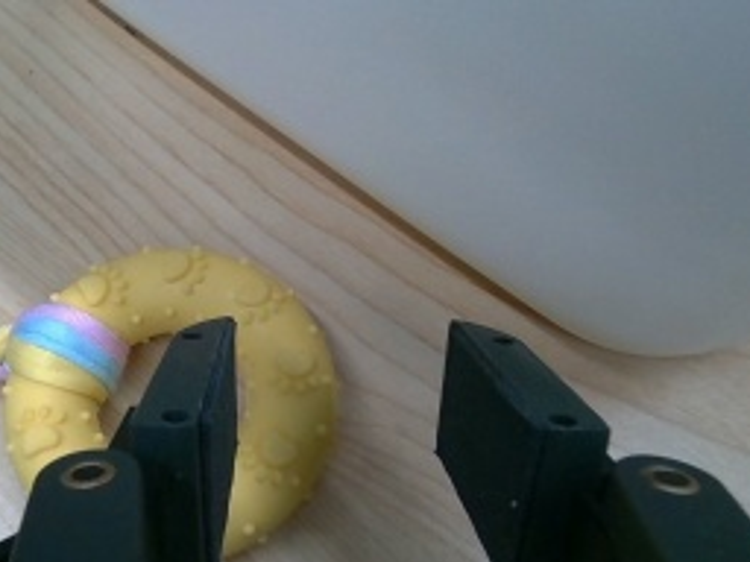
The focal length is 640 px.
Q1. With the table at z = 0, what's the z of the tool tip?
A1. 3.3 cm

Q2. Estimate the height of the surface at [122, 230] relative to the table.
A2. 0.0 cm

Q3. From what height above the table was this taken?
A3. 14.0 cm

